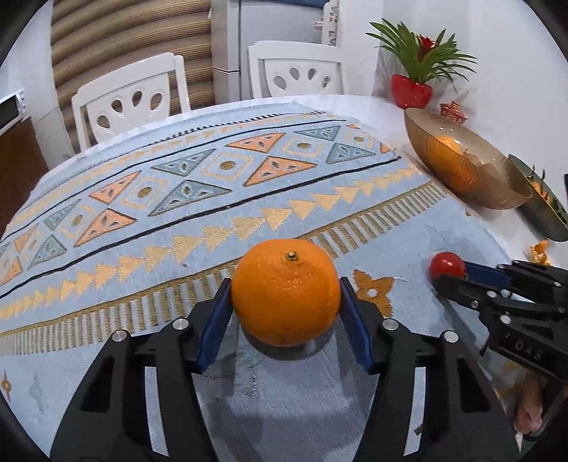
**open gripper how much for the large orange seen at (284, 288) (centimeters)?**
5.2 centimeters

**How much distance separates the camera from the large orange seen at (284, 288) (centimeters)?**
9.0 centimeters

